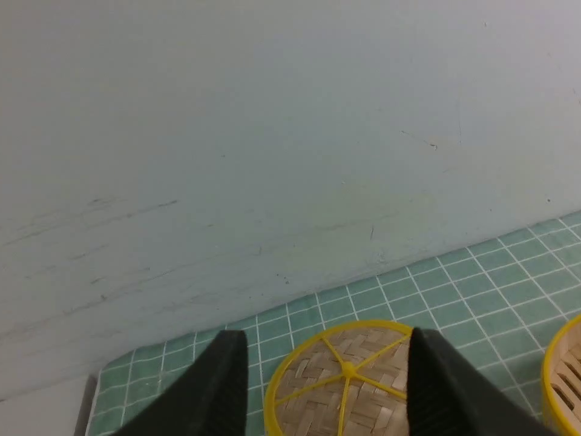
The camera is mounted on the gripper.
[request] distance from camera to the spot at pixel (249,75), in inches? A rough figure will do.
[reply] 26 inches
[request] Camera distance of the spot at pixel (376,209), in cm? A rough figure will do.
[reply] 79 centimetres
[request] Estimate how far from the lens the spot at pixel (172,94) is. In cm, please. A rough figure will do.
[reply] 66 centimetres
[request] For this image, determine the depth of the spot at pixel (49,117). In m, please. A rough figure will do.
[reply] 0.66 metres
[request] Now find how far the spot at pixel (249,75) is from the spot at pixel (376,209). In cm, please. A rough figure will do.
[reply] 27 centimetres
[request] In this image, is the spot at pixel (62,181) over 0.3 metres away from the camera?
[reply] yes
